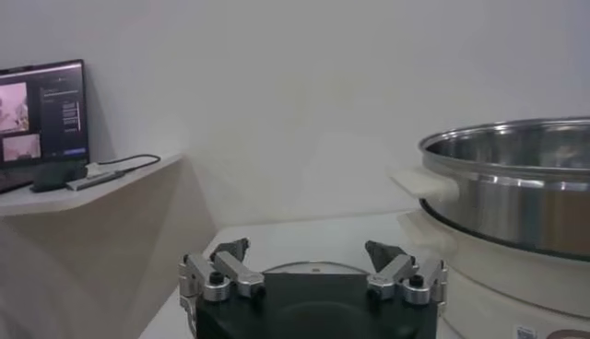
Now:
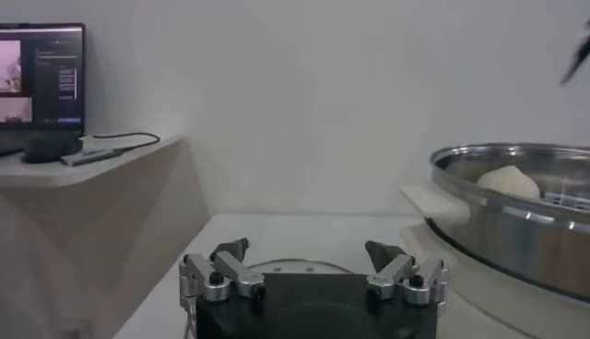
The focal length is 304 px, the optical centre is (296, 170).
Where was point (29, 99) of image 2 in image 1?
[37, 135]
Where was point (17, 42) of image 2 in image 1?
[24, 84]
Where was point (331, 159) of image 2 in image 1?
[330, 162]
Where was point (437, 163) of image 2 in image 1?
[427, 149]
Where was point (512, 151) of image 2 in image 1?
[501, 130]
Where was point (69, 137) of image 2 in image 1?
[74, 165]
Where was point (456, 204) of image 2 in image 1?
[446, 182]
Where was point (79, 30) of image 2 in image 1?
[79, 66]
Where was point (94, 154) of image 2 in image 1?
[97, 177]
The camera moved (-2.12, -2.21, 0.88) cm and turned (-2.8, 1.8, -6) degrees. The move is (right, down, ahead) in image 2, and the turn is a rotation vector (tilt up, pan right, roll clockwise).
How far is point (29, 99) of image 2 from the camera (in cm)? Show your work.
Match in image 1: (37, 135)
Lens distortion: small
Corrected for the turn = (37, 135) rotated by (2.8, -1.8, 6) degrees = (24, 90)
Parallax in y = 90 - 99 = -9 px, too small to triangulate
Depth ~ 68.9 cm
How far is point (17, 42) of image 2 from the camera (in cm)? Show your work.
Match in image 1: (24, 84)
Lens distortion: small
Corrected for the turn = (24, 84) rotated by (2.8, -1.8, 6) degrees = (13, 35)
Parallax in y = 35 - 42 = -7 px, too small to triangulate
Depth ~ 69.5 cm
